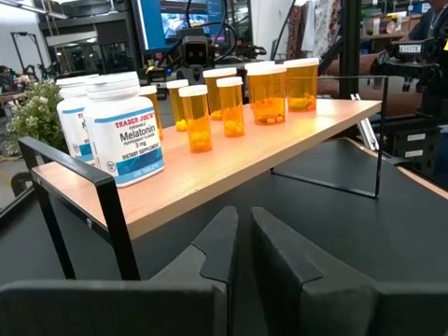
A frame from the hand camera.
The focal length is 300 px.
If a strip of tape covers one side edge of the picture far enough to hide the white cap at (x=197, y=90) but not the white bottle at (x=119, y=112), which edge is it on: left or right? right
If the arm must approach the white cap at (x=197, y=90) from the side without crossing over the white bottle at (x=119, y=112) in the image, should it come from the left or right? right
